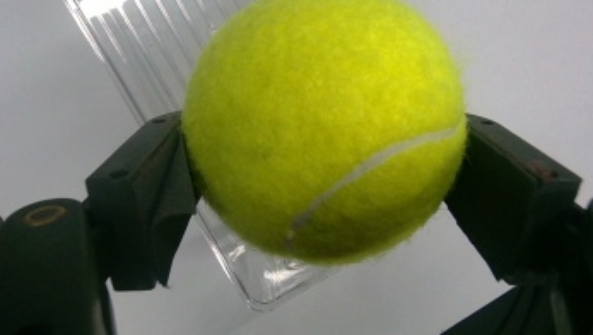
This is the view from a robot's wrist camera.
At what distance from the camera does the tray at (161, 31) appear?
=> 21.1 centimetres
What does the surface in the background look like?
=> It is a plain, pale grey surface.
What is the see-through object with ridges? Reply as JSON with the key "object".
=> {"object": "clear plastic tray"}
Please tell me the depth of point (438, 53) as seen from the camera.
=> 6.6 centimetres
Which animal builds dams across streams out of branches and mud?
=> The beaver
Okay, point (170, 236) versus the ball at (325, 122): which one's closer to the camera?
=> The ball at (325, 122)
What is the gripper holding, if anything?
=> The gripper is holding a yellow-green tennis ball between its dark jaws.
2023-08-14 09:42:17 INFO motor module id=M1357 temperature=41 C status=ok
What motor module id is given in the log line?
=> The motor module id is M1357.
